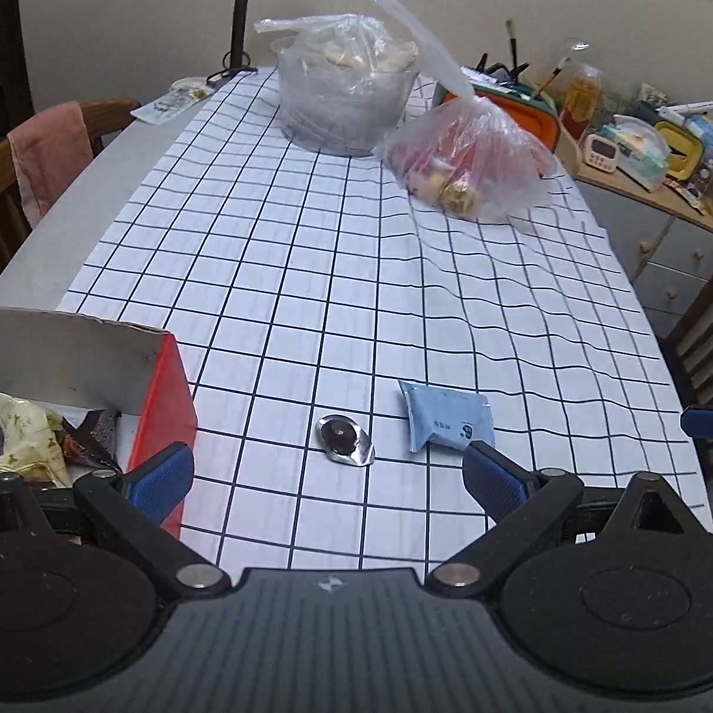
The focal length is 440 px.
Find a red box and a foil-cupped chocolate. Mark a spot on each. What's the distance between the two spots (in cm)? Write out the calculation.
Red box: at (166, 396), depth ~ 23.7 cm
Foil-cupped chocolate: at (345, 440), depth ~ 31.9 cm
Gap across the image ~ 11.2 cm
Depth gap = 31.9 - 23.7 = 8.2 cm
Straight-line distance = sqrt(gap across the image**2 + depth gap**2) = sqrt(11.2**2 + 8.2**2) = 13.9 cm
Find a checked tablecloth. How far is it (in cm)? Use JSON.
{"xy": [334, 279], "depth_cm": 43.8}
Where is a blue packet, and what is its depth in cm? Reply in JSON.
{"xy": [448, 422], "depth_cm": 32.4}
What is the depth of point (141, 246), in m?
0.44
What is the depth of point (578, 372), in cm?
39.1
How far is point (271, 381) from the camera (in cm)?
35.4
